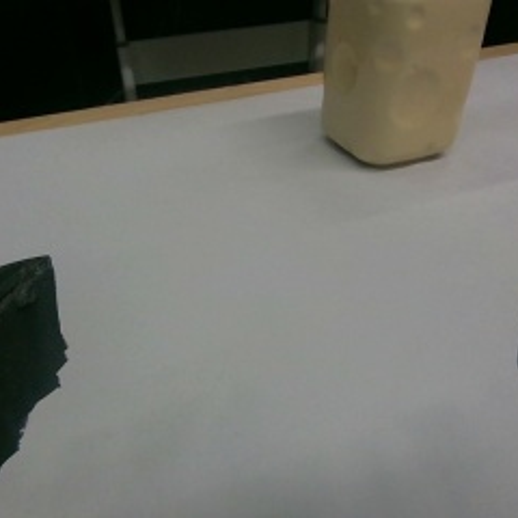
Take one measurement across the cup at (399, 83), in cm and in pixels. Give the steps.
True span: about 9.7 cm
Opposite edges: (324, 83), (469, 83)
Apparent span = 469 - 324 = 145 px
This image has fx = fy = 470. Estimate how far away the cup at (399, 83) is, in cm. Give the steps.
Depth = focal length * true span / apparent span = 470 * 9.7 / 145 = 31.4 cm
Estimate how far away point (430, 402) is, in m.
0.181
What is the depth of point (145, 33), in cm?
161.9
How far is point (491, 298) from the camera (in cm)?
22.5
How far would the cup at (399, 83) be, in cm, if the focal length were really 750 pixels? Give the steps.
Depth = focal length * true span / apparent span = 750 * 9.7 / 145 = 50.2 cm
